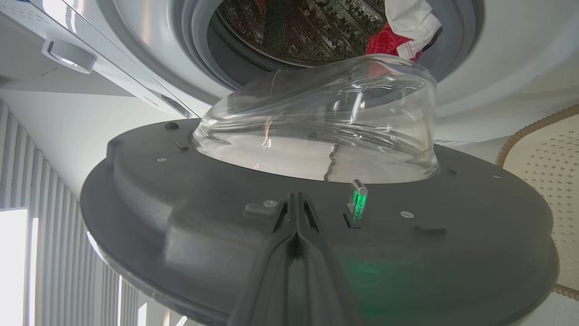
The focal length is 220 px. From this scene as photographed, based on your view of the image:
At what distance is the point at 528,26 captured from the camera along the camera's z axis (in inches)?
7.21

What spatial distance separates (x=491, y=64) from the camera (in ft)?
0.803

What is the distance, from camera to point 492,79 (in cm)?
27.0

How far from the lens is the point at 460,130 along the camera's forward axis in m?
0.444
